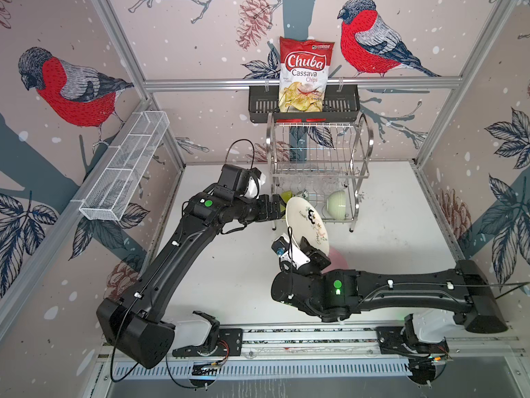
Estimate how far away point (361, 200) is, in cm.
109.0
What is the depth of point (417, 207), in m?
1.071
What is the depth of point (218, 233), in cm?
51.6
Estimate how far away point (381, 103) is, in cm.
104.7
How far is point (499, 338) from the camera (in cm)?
76.2
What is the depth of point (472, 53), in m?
0.873
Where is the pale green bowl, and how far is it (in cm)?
(336, 203), 90.5 cm
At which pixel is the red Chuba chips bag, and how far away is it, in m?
(305, 65), 0.844 m
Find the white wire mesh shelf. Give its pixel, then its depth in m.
(113, 183), 0.748 m
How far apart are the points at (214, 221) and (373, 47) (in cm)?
81.8
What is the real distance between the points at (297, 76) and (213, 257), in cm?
71.4
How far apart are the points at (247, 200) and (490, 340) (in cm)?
84.8
